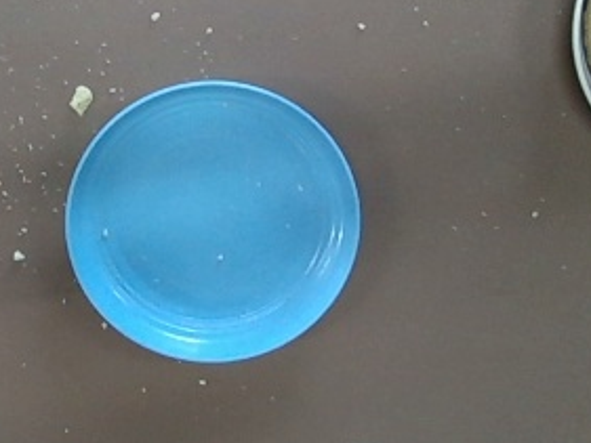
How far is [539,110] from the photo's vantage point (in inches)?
22.87

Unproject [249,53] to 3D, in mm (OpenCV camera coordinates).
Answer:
(-31, -112, 541)

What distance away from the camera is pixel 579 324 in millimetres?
632

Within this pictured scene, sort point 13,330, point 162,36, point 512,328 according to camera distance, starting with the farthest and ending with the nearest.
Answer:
point 512,328, point 13,330, point 162,36

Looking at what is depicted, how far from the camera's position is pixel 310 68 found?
0.550 meters

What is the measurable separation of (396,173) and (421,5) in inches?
4.51

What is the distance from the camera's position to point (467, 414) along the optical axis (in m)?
0.641

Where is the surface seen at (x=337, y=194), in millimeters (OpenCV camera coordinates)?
(26, -19, 560)

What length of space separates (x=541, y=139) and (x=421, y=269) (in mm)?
121

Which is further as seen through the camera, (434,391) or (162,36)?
(434,391)

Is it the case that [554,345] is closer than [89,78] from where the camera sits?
No

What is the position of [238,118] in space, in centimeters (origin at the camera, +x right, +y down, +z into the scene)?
(-3.8, -6.9, 54.0)

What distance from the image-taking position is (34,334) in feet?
1.896

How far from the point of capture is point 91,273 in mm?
550

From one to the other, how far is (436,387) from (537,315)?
88mm

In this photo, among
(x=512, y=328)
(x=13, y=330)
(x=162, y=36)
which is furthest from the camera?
(x=512, y=328)

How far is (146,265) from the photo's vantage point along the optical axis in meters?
0.568

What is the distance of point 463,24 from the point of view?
1.824 feet

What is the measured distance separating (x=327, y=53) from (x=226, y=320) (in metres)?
0.199

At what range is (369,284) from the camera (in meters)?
0.601

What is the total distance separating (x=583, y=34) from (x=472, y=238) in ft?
0.505

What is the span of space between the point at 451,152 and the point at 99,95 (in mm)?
243

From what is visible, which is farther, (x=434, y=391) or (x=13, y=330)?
(x=434, y=391)
